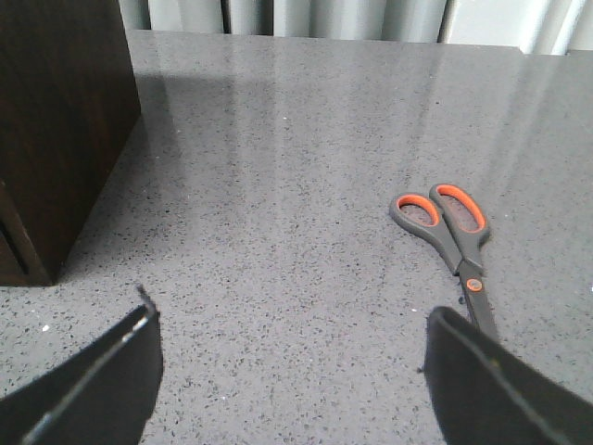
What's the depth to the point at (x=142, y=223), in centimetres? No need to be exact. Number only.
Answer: 38
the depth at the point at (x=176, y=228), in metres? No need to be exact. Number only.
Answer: 0.38
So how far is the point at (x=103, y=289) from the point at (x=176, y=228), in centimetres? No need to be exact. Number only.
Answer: 8
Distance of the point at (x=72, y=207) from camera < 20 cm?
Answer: no
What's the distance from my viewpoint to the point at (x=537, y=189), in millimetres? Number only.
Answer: 432
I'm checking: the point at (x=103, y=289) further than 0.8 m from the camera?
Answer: no
